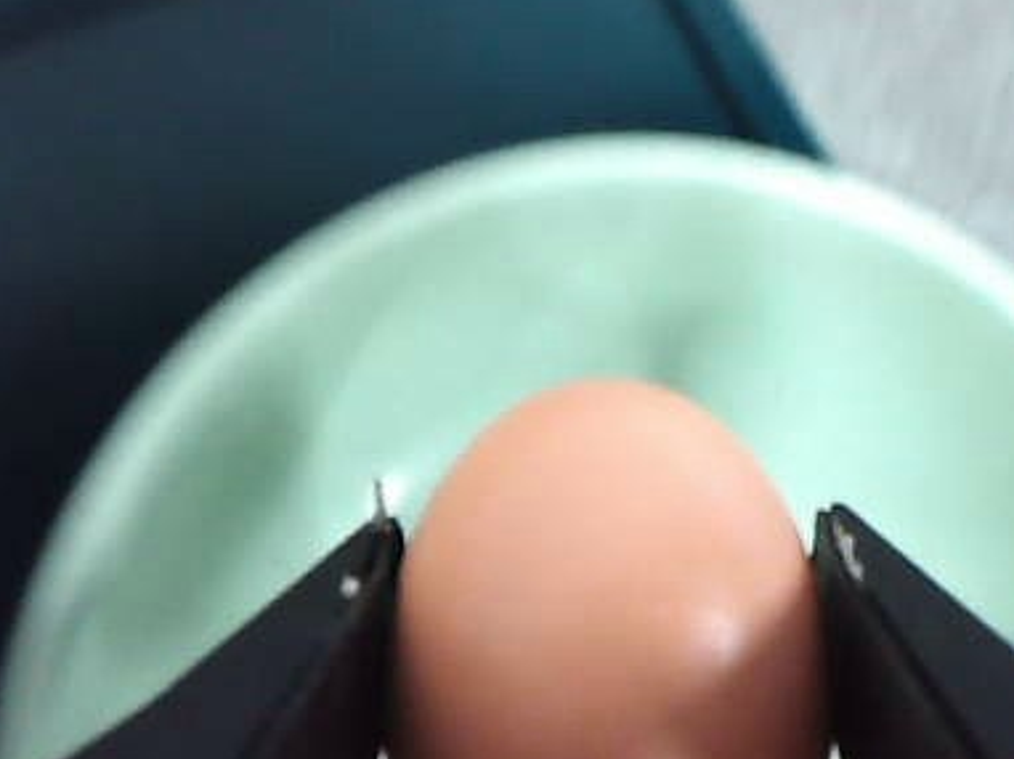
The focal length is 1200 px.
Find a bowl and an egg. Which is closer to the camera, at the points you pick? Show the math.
Bowl: pixel (1010, 425), depth ~ 16.0 cm
Egg: pixel (611, 646), depth ~ 10.3 cm
Comparison: 10.3 < 16.0
Closer to the camera: egg
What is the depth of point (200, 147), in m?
0.194
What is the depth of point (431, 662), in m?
0.108
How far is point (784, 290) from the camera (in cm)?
16.3
